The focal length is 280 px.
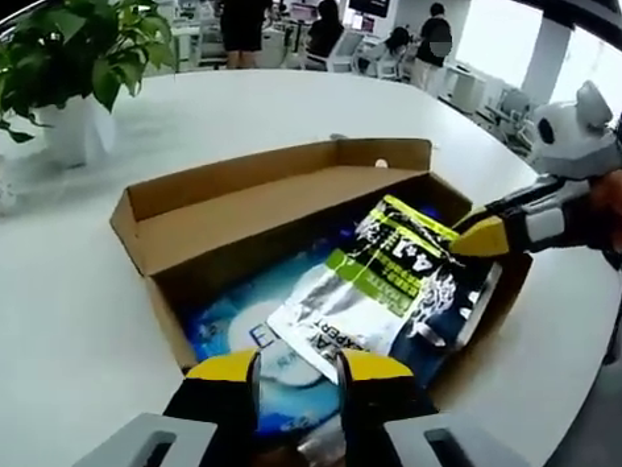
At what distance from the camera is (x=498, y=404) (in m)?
0.190

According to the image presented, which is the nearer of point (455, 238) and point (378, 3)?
point (455, 238)

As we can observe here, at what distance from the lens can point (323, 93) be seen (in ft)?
2.379

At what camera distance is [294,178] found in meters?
0.352

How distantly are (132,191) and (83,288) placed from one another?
0.378 feet

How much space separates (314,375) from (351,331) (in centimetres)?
3.9

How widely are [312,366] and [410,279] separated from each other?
9.7 centimetres

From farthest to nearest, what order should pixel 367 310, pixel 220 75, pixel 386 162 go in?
pixel 220 75 > pixel 386 162 > pixel 367 310

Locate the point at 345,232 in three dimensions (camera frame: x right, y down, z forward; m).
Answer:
(0.029, -0.001, 0.232)

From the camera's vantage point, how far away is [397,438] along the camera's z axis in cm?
5.1

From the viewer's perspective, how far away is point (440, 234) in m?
0.225

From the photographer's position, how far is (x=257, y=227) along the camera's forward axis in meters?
0.193

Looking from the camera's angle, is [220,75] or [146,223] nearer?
[146,223]

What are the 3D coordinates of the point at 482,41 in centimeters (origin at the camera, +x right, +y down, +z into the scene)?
(339.4, -369.8, 367.1)

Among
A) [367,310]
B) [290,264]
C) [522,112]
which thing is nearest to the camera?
[367,310]

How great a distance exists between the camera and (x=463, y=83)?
12.848 ft

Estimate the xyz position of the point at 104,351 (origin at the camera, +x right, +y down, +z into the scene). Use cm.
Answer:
(-17.7, 10.3, 17.6)

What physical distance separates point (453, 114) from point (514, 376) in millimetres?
957

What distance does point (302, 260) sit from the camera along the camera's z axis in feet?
0.721

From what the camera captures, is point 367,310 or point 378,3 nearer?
point 367,310

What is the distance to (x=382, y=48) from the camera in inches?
104.34

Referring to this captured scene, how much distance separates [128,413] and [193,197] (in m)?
0.231

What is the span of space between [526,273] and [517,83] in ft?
18.080
